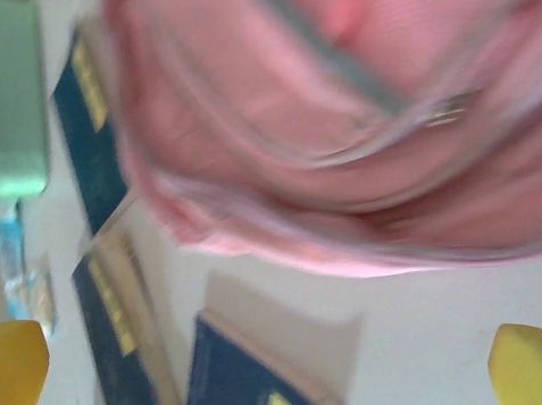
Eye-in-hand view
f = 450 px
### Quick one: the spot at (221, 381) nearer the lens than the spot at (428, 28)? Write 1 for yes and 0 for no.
0

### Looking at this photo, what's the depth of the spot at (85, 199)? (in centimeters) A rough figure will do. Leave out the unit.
46

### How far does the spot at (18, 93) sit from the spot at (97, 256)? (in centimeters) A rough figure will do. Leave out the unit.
25

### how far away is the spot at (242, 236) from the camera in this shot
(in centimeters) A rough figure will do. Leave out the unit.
22

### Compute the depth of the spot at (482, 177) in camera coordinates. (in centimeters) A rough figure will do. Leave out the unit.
16

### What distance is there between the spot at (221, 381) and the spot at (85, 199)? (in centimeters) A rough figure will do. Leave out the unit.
24

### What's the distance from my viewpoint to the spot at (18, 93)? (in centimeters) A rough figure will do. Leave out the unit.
52

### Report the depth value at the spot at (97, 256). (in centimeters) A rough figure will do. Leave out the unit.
42

